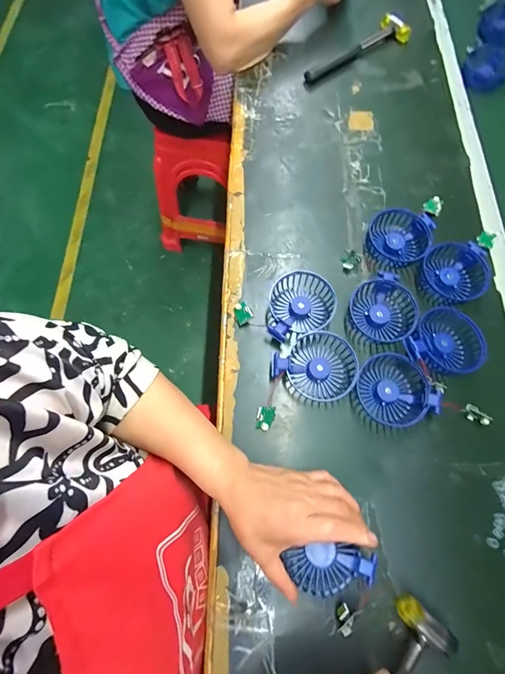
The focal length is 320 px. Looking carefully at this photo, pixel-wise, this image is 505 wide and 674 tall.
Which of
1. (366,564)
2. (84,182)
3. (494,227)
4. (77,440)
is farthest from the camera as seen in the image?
(84,182)

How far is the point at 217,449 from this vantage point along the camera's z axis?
355 millimetres

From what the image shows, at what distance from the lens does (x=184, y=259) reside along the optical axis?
126.0 centimetres

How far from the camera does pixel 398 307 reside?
45.0 centimetres

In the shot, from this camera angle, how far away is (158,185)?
102.8 cm

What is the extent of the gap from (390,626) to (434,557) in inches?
3.34

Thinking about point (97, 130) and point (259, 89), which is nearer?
point (259, 89)

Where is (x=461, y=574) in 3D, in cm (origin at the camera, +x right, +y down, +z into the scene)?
(22.8, 26.0, 35.4)

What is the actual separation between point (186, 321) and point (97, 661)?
3.343 feet

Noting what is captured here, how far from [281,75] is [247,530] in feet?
2.441

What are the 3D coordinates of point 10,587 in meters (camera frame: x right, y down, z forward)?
(-0.126, 0.130, 0.168)

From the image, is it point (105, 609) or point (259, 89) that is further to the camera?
point (259, 89)

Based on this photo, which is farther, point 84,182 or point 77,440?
point 84,182

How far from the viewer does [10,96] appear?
1387 millimetres

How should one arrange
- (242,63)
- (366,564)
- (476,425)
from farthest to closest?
(242,63)
(476,425)
(366,564)

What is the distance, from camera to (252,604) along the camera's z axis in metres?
0.348

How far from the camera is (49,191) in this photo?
4.396 feet

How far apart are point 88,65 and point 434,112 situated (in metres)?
1.738

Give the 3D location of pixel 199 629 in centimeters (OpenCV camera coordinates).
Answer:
(-5.7, 31.2, 34.5)

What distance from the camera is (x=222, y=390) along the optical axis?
0.426 metres

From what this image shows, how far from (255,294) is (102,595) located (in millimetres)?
362

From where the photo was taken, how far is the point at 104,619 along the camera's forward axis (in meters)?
0.217

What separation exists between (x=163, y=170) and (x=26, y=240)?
67.4cm
